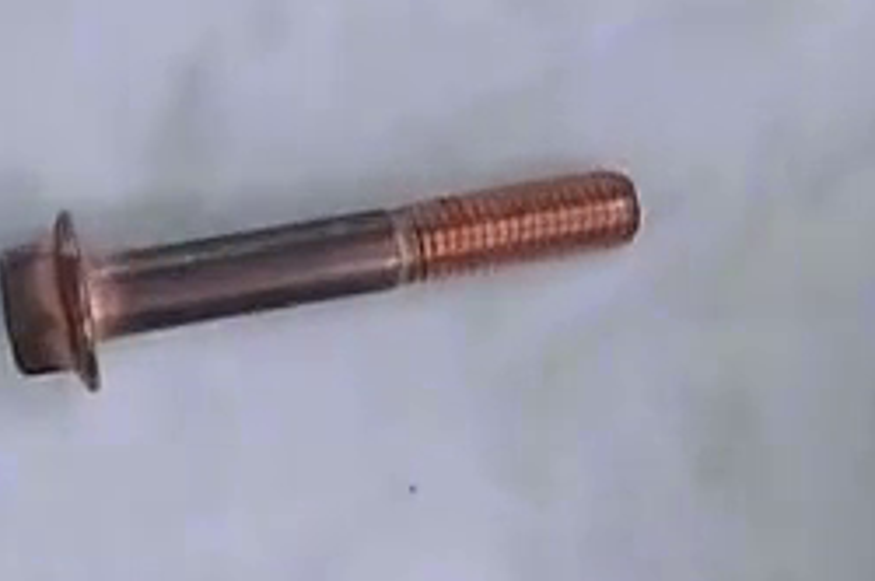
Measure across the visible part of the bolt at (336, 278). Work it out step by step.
Actual size ≈ 6.2 cm
Endpoints: (3, 307), (537, 262)
Apparent size = √((537 − 3)² + (307 − 262)²) = 536 px
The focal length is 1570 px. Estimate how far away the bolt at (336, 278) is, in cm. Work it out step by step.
Distance = focal length × actual size / apparent size = 1570 × 6.2 / 536 = 18.2 cm
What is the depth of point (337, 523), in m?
0.198
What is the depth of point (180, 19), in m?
0.187
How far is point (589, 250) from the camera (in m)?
0.187
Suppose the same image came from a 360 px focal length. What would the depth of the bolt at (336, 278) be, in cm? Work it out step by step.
Distance = focal length × actual size / apparent size = 360 × 6.2 / 536 = 4.2 cm
